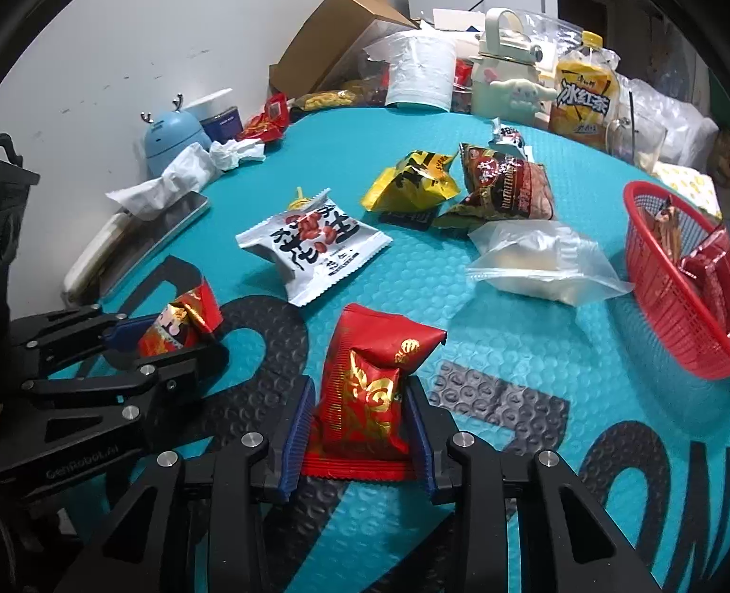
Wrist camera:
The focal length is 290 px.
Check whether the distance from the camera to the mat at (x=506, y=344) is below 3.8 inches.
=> No
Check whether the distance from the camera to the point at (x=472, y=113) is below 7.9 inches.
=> No
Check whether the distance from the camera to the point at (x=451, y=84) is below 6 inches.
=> No
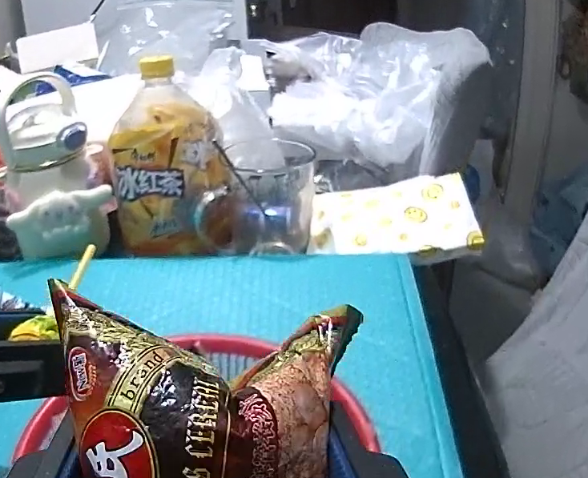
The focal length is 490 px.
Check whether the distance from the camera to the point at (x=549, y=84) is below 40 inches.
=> No
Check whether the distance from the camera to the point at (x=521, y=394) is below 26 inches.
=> Yes
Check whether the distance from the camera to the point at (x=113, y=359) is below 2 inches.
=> No
